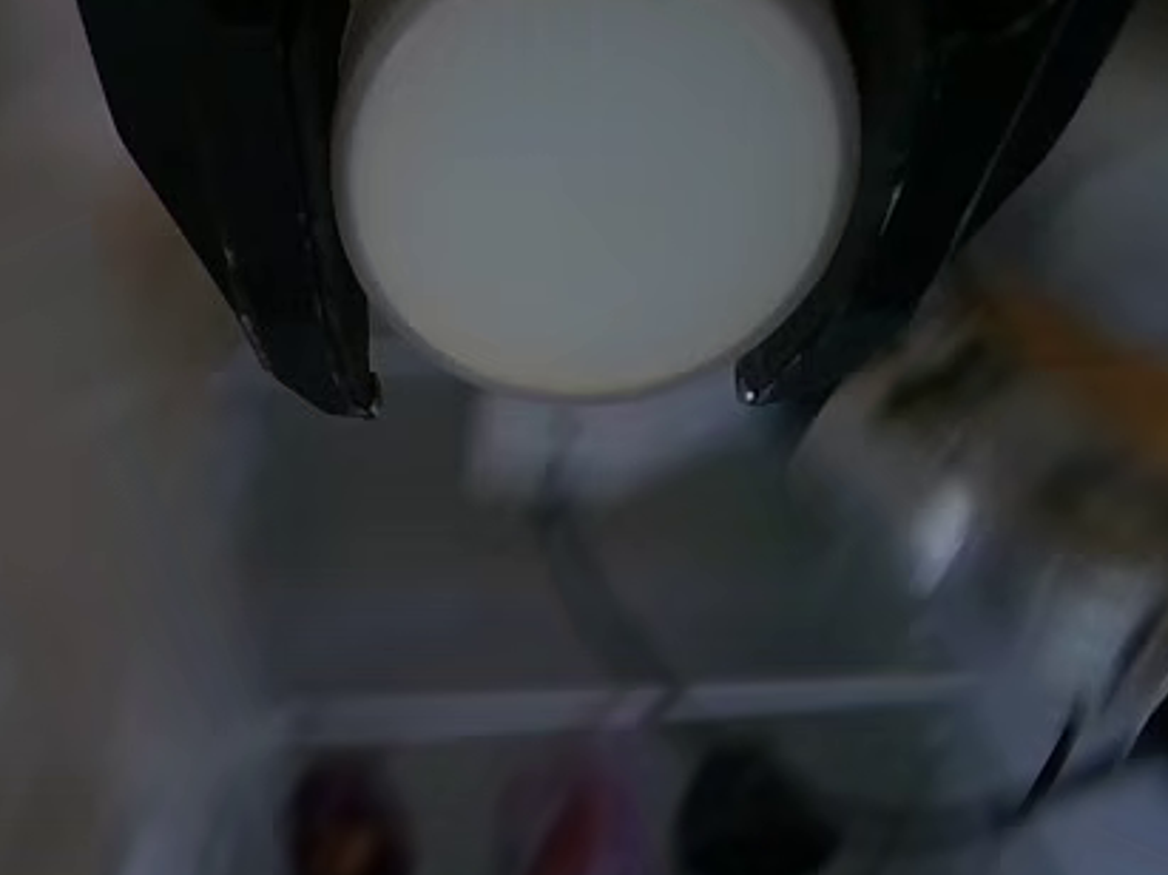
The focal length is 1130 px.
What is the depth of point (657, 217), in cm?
7.5
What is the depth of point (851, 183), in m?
0.074
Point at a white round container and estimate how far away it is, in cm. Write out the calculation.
Location: (598, 126)
Edge pixels: (339, 116), (856, 116)
Apparent size = 856 - 339 = 517 px
Actual size ≈ 3.3 cm
Distance from the camera = focal length * actual size / apparent size = 1130 * 3.3 / 517 = 7.2 cm
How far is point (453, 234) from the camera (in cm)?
7.6
